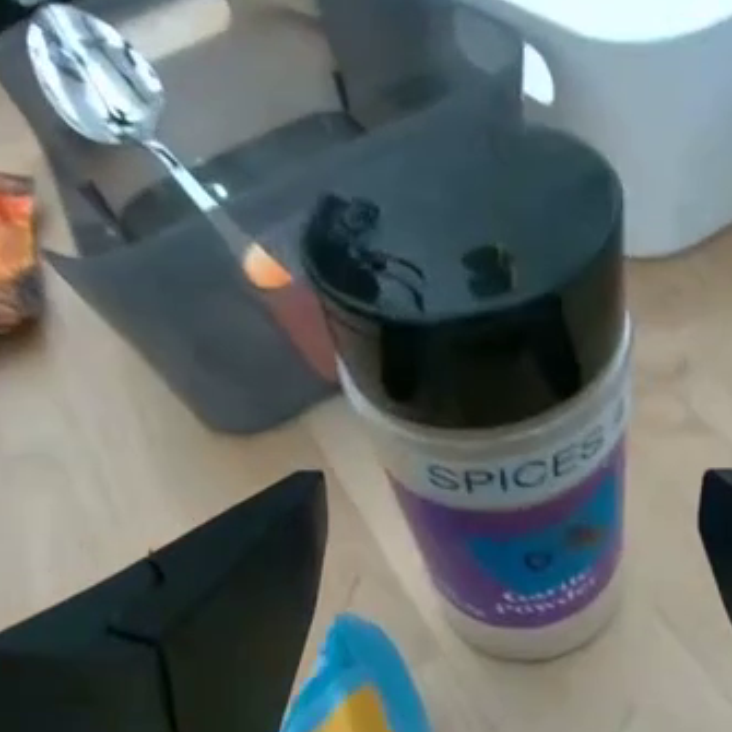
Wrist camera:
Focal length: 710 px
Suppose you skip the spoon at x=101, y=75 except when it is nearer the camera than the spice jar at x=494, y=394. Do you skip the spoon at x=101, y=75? yes
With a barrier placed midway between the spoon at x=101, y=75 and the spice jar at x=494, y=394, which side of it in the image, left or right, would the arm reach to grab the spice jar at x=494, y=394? right
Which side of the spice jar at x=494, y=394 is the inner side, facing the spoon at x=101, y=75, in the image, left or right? left
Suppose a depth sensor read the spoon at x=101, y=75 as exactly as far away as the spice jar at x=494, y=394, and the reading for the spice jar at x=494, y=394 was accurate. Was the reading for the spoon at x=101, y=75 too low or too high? too low
